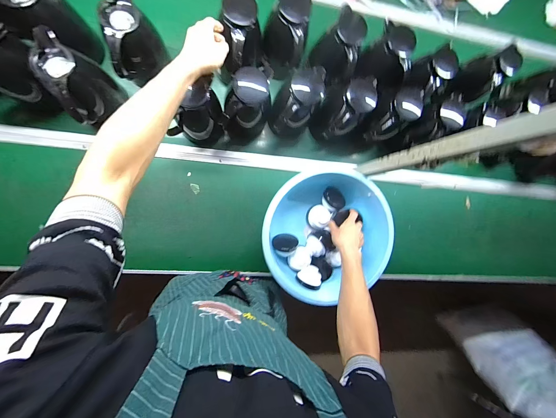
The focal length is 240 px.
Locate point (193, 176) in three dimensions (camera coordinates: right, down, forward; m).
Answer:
(-0.250, -0.097, 0.708)

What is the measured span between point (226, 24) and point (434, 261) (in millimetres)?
1245

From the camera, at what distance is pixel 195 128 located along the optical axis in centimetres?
62.6

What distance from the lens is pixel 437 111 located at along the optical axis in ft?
2.09

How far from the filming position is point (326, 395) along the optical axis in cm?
28.5

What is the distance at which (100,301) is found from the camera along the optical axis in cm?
21.7

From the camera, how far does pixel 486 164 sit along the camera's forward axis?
951 mm

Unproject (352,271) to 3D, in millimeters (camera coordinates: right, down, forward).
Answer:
(166, 141, 538)

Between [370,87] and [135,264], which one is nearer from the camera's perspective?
[370,87]

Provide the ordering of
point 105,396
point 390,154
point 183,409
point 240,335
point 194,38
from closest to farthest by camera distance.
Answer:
1. point 105,396
2. point 183,409
3. point 240,335
4. point 194,38
5. point 390,154

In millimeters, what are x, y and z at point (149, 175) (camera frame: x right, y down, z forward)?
(-368, -95, 685)

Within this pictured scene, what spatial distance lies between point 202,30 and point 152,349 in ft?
1.62

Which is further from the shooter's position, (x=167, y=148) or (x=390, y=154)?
(x=167, y=148)

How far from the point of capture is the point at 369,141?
26.99 inches

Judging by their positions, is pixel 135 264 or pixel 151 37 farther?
pixel 135 264

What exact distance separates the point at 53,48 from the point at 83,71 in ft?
0.23

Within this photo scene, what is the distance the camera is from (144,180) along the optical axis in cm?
68.5

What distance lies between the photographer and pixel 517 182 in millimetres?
993

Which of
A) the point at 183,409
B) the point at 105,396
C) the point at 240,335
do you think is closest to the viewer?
the point at 105,396

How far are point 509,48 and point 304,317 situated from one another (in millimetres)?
1097

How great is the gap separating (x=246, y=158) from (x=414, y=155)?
0.45 meters

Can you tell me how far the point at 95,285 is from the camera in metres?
0.21

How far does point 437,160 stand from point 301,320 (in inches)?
31.22
